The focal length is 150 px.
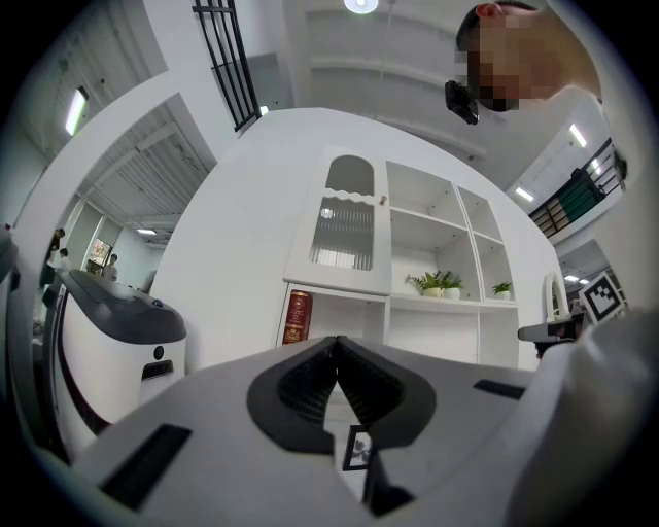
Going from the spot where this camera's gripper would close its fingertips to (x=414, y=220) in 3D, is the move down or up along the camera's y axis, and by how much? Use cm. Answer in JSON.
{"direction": "up", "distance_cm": 21.7}

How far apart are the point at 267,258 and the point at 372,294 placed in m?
0.589

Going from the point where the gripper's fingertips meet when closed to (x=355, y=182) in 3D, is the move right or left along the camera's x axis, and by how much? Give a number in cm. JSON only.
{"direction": "right", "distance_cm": 7.8}

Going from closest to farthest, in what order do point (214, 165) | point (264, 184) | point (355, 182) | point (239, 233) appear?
point (355, 182) < point (239, 233) < point (264, 184) < point (214, 165)

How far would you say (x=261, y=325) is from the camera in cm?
65.0

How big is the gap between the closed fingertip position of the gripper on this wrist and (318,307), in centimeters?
57.7

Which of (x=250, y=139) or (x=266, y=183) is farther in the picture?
(x=250, y=139)

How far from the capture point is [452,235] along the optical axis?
588 millimetres

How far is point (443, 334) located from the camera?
0.641 metres

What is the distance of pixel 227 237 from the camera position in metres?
0.829

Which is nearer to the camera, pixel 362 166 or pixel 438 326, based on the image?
pixel 362 166

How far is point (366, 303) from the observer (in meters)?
0.457

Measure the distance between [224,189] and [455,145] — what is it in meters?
5.648

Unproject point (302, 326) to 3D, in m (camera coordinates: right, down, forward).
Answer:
(-0.073, 0.153, 0.349)

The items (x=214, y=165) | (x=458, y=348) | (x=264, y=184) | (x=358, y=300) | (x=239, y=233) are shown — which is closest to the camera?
(x=358, y=300)

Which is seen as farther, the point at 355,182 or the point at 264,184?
the point at 264,184

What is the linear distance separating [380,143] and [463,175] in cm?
87.0

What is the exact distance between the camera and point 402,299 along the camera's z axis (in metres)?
0.426

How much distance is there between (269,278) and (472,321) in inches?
43.89

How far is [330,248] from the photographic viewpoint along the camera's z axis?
0.440 meters

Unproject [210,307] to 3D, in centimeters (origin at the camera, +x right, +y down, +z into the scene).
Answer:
(-63.9, 23.5, 67.2)

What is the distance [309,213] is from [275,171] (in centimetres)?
86.3

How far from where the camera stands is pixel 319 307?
0.664 metres

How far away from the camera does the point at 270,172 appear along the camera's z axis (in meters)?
1.043

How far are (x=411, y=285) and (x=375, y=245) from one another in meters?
0.369

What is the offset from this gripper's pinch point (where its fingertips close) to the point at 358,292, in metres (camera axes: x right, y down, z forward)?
(0.061, 0.028, 0.298)

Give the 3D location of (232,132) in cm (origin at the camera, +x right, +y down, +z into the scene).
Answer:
(-108.0, -139.7, 119.6)
